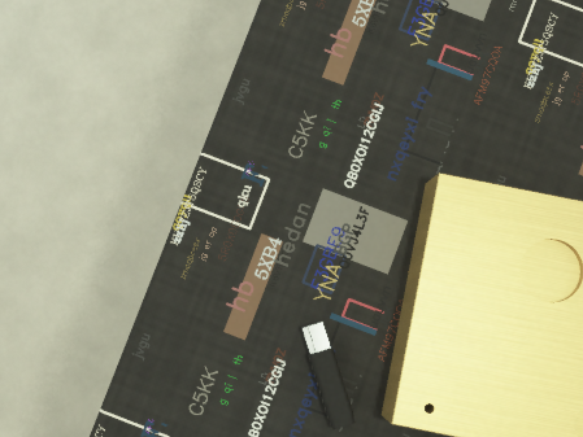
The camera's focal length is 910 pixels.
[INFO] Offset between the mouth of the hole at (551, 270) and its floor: 0.5 cm
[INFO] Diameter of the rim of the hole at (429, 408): 0.5 cm
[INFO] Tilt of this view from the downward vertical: 6 deg
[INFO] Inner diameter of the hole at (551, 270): 3.2 cm
